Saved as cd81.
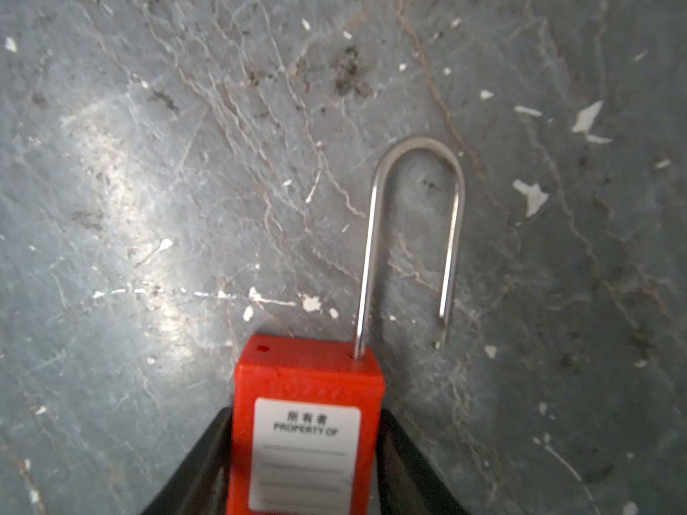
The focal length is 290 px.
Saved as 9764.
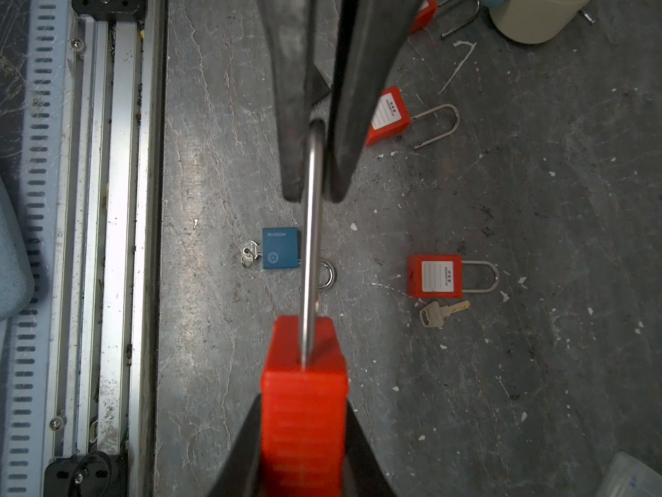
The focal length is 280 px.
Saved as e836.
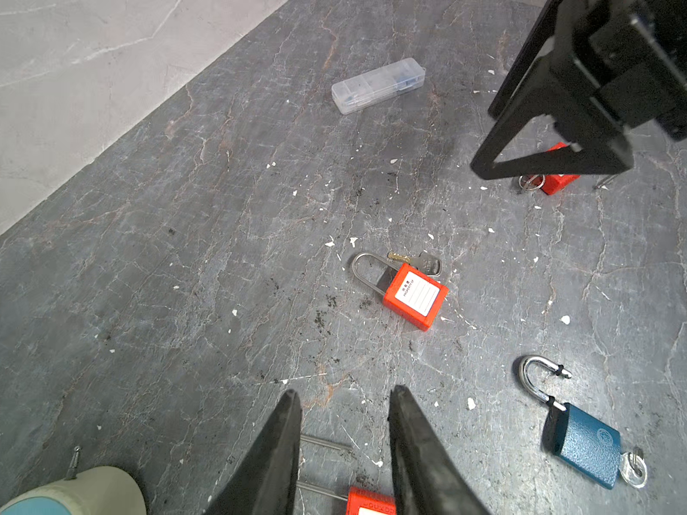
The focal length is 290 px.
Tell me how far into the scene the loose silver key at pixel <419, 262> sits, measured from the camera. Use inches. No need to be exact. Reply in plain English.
From where the picture was taken, the loose silver key at pixel <419, 262> is about 11 inches away.

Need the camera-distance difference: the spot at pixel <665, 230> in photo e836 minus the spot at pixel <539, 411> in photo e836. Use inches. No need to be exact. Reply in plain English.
Along the depth axis, the spot at pixel <665, 230> in photo e836 lies beyond the spot at pixel <539, 411> in photo e836 by 2 inches.

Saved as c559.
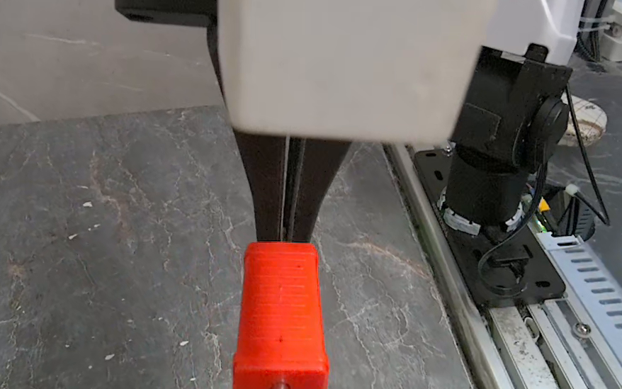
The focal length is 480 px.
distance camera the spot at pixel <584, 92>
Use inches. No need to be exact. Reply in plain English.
From the lens, the spot at pixel <584, 92> is about 25 inches away.

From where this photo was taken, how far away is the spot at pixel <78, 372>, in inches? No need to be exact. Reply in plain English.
The camera sees the spot at pixel <78, 372> at a depth of 13 inches.

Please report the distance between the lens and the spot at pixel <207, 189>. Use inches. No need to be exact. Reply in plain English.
The camera is separated from the spot at pixel <207, 189> by 20 inches.

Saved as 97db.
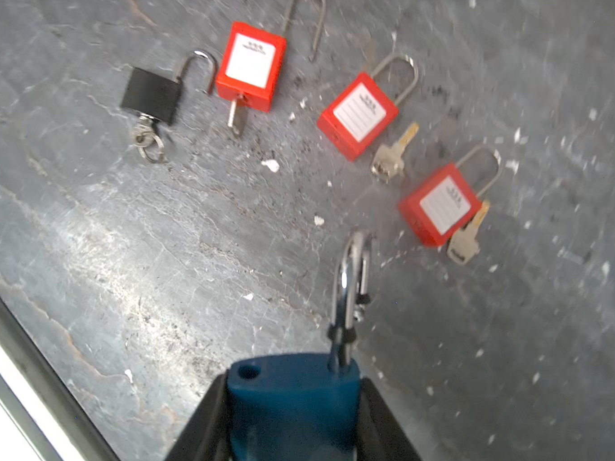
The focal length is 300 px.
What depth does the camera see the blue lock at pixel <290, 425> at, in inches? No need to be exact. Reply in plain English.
Seen from the camera, the blue lock at pixel <290, 425> lies at a depth of 3 inches.

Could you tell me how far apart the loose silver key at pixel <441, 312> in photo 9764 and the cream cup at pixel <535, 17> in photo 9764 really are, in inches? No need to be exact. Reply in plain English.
The direct distance between the loose silver key at pixel <441, 312> in photo 9764 and the cream cup at pixel <535, 17> in photo 9764 works out to 11 inches.

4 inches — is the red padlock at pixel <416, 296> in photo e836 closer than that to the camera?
No

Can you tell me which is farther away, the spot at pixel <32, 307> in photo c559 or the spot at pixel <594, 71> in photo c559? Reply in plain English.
Depth comparison of the spot at pixel <32, 307> in photo c559 and the spot at pixel <594, 71> in photo c559: the farther is the spot at pixel <594, 71> in photo c559.

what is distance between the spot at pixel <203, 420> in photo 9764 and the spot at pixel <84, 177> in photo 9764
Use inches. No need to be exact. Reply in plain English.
Measured point to point, the spot at pixel <203, 420> in photo 9764 and the spot at pixel <84, 177> in photo 9764 are 10 inches apart.

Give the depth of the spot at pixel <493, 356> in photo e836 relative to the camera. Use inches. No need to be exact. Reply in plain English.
Seen from the camera, the spot at pixel <493, 356> in photo e836 lies at a depth of 10 inches.

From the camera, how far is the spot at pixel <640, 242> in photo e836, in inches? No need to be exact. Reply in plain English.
Relative to the camera, the spot at pixel <640, 242> in photo e836 sits at a depth of 11 inches.

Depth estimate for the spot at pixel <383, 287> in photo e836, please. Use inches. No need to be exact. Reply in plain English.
Looking through the camera, the spot at pixel <383, 287> in photo e836 is about 11 inches away.

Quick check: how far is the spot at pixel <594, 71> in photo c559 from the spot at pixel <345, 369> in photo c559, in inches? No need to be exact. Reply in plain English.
Measured point to point, the spot at pixel <594, 71> in photo c559 and the spot at pixel <345, 369> in photo c559 are 21 inches apart.

